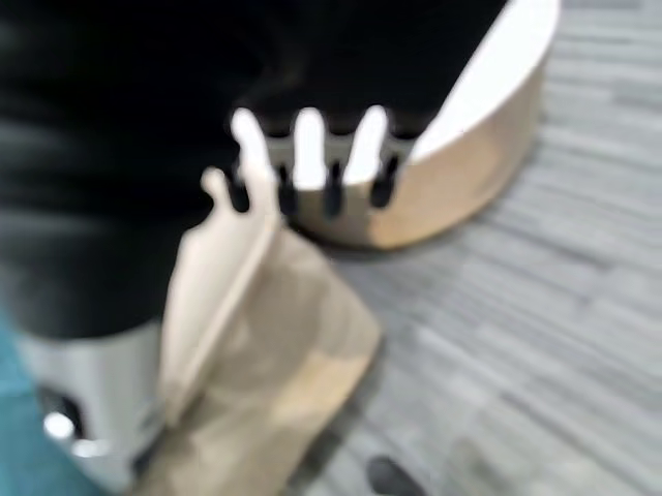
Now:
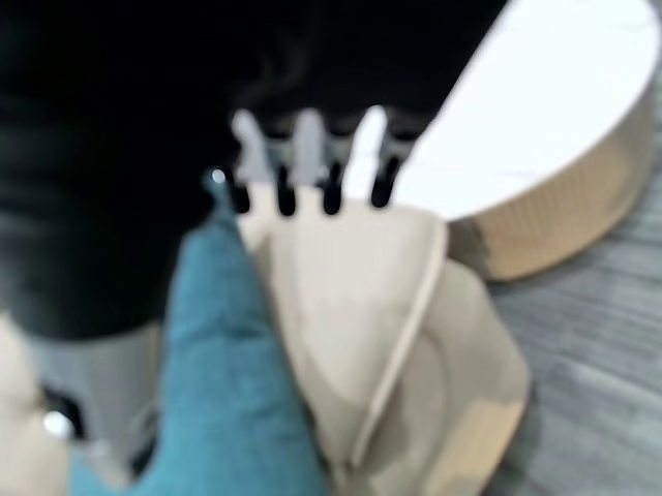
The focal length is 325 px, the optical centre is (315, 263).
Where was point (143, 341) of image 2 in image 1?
on the gripper
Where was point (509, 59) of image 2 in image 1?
hidden
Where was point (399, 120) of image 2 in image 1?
on the gripper
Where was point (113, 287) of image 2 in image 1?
on the gripper
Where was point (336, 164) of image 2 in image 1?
on the gripper
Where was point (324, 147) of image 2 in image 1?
on the gripper
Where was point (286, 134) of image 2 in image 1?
on the gripper
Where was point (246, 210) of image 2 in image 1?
on the gripper
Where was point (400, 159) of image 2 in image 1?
on the gripper
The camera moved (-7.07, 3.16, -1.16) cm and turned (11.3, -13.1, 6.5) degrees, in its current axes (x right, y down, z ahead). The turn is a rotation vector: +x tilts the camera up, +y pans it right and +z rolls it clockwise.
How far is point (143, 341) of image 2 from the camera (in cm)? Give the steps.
Same point in image 1: it moves with the camera, so can't triangulate
Depth ≈ 7.3 cm
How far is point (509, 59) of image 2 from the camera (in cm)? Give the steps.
Same point in image 1: hidden, so can't triangulate
Depth ≈ 54.1 cm
